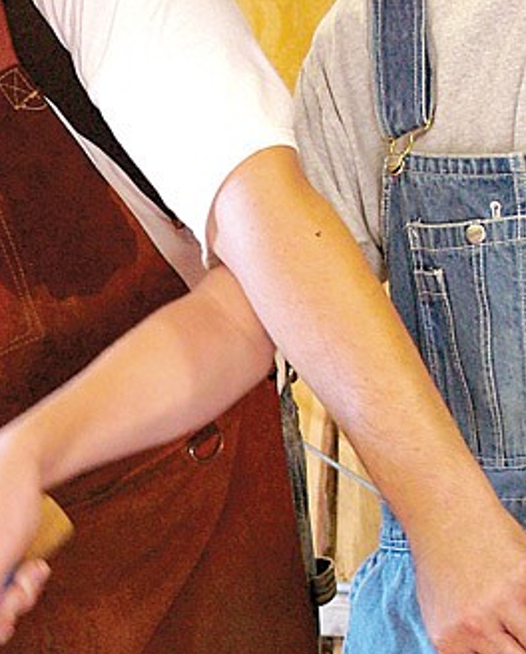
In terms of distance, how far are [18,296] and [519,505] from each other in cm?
63

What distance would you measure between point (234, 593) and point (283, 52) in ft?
11.5

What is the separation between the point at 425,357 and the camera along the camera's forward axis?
73.1 inches

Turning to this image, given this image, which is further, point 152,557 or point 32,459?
point 152,557

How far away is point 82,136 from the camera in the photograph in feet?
6.66

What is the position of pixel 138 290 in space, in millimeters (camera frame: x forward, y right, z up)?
(2072, -138, 41)

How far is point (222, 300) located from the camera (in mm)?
1877

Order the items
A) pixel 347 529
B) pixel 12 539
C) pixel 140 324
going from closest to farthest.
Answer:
pixel 12 539 → pixel 140 324 → pixel 347 529

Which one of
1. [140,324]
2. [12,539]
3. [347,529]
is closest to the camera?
[12,539]

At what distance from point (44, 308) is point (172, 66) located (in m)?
0.37

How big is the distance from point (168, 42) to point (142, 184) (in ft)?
0.72

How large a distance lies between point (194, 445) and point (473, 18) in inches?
22.7

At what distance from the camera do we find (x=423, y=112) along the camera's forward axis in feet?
6.17

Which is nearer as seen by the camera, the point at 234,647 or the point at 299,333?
the point at 299,333

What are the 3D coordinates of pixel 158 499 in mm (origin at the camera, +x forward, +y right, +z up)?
(2114, -117, -193)

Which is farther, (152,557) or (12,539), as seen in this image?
(152,557)

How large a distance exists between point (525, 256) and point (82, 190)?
1.71 ft

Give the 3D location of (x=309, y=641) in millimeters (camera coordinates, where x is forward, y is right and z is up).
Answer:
(2131, 52, -352)

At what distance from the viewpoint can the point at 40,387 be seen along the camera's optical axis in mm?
2087

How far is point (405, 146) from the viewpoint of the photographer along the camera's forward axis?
74.0 inches

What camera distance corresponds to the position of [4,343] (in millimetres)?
2080

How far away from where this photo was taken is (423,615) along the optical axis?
168 centimetres

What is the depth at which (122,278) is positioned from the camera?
207cm
